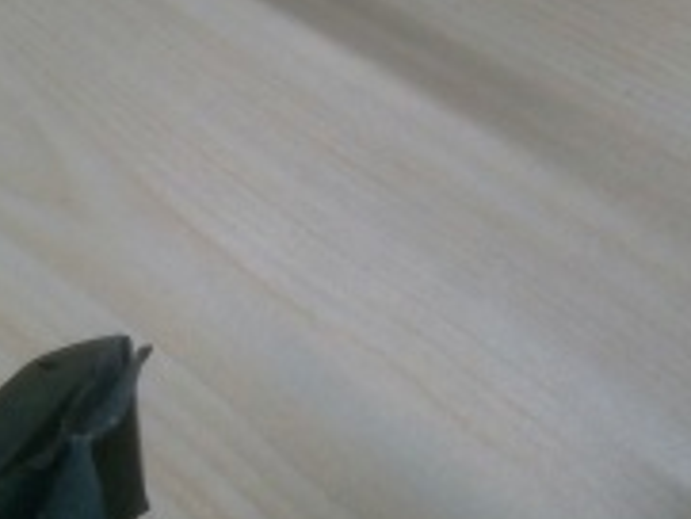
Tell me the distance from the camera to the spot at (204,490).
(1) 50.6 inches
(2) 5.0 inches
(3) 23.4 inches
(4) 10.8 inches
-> (2)
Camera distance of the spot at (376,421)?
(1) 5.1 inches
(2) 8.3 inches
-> (1)
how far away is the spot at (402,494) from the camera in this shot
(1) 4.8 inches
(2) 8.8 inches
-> (1)
